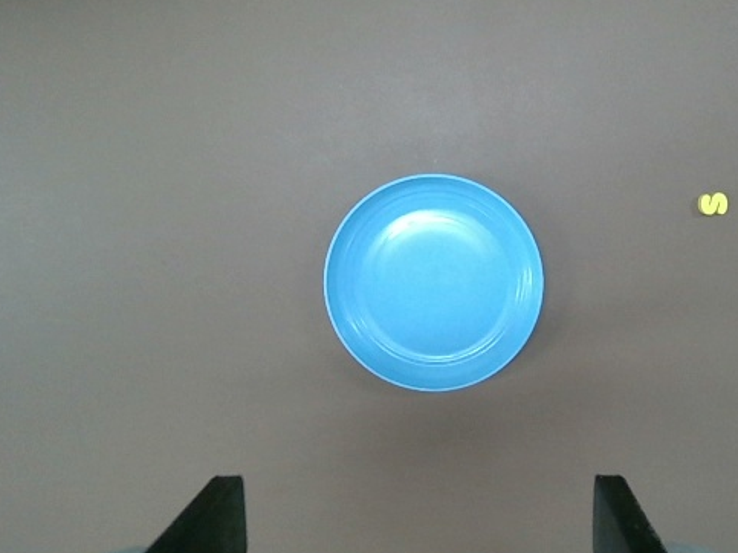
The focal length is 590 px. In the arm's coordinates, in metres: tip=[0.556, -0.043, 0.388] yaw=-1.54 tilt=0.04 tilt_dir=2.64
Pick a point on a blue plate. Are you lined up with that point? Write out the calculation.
Blue plate: pixel (434, 281)
Where the gripper would land: (456, 281)
Offset right in the image ≈ -0.019 m
Offset up in the image ≈ 0.000 m
Image right, in the arm's axes = (cos(yaw), sin(yaw)) = (cos(-1.54), sin(-1.54)) = (0.031, -1.000)
Image up, in the arm's axes = (-sin(yaw), cos(yaw)) = (1.000, 0.031)
Move = offset right * image right + offset up * image up = -0.019 * (0.031, -1.000) + 0.000 * (1.000, 0.031) = (-0.001, 0.019) m
Target = tip + move = (0.556, -0.043) + (-0.001, 0.019) = (0.555, -0.024) m
Length of the move = sqrt((-0.001)^2 + 0.019^2) = 0.019 m
Lined up (within 0.02 m)? 0.019 < 0.02, so yes
